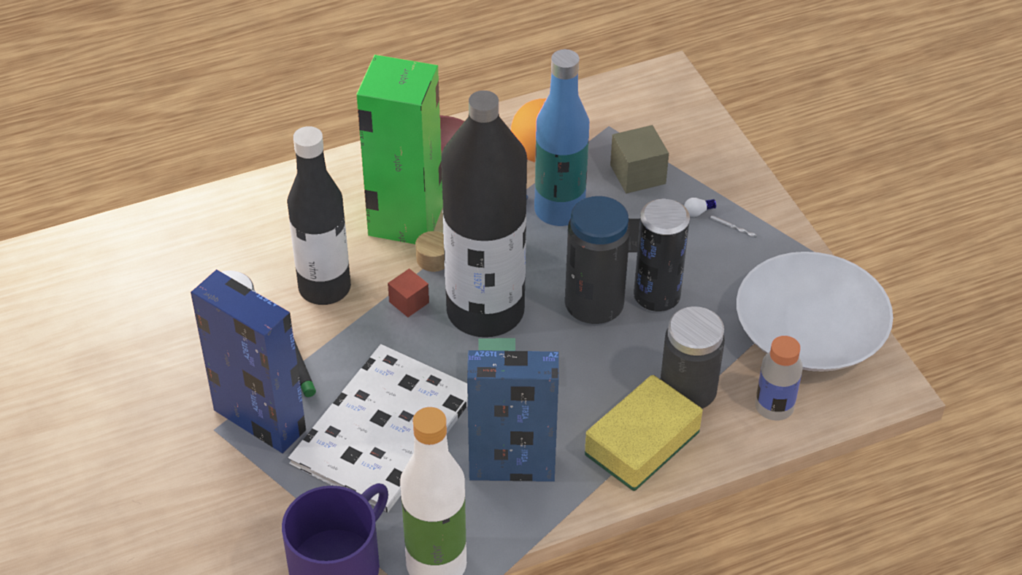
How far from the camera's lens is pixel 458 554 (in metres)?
1.680

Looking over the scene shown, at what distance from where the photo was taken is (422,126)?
1869 millimetres

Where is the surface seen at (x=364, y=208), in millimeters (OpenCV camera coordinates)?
(-173, -94, 2052)

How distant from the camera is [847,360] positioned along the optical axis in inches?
74.03

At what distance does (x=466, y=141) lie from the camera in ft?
5.694

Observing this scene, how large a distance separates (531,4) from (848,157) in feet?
2.262

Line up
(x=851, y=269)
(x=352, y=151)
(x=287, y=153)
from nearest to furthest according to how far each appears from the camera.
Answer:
(x=851, y=269)
(x=352, y=151)
(x=287, y=153)

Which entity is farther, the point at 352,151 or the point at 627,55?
the point at 627,55

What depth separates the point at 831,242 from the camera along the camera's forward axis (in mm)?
2889

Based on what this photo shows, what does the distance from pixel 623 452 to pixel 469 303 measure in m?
0.247

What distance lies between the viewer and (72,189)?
116.63 inches

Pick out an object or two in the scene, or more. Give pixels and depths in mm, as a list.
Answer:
- bowl (815, 309): 1944 mm
- mug (333, 531): 1743 mm

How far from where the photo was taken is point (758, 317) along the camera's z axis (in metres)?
1.926

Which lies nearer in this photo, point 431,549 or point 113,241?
point 431,549

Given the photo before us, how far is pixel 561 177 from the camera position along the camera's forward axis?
1.974 m

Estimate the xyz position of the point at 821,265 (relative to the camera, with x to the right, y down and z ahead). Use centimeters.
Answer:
(34.9, -2.4, 195.4)

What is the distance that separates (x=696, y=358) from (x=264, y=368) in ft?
1.438

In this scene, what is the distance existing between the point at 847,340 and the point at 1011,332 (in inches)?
37.28
